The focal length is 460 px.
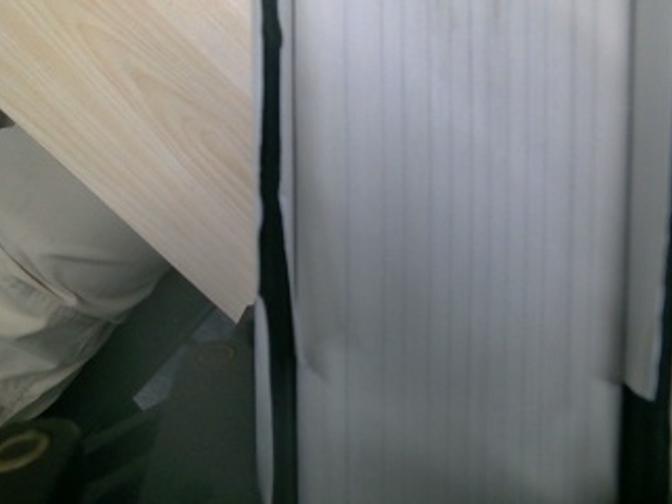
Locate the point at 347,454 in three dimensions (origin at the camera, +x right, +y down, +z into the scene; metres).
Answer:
(0.002, 0.027, 0.061)

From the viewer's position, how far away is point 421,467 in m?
0.061

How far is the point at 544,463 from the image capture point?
5.9 centimetres

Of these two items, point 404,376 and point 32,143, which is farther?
point 32,143

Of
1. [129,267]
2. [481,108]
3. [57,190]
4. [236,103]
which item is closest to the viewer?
[481,108]

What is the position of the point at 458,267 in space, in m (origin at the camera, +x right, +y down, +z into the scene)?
(0.016, 0.002, 0.057)

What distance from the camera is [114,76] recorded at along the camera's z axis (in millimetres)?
281

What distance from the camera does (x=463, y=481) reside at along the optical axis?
60mm

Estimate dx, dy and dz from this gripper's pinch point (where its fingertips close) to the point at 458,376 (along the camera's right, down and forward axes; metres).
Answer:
(0.000, 0.010, -0.053)

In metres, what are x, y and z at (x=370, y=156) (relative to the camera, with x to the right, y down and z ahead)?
(0.004, -0.012, 0.056)

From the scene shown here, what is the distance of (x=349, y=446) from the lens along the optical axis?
0.061 metres

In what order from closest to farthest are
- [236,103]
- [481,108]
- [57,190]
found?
[481,108] < [236,103] < [57,190]

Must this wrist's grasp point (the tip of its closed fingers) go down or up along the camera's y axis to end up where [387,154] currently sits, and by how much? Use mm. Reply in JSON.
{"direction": "up", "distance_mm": 18}

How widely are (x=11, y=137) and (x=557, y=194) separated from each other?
1.484 feet

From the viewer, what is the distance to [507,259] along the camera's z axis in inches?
2.23

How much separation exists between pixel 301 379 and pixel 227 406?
0.51 inches

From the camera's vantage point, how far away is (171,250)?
292mm

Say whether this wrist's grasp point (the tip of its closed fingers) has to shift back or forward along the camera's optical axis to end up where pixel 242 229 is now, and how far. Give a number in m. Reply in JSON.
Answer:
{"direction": "forward", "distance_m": 0.176}

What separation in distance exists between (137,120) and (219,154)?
53 millimetres

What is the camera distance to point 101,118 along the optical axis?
285mm

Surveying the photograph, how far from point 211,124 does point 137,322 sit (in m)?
0.261

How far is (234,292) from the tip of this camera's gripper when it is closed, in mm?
200

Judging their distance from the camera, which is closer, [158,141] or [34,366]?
[158,141]

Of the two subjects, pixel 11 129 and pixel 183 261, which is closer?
pixel 183 261

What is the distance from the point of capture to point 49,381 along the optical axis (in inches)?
16.80

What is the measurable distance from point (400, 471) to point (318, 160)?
0.043 meters

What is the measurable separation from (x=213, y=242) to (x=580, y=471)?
0.258 m
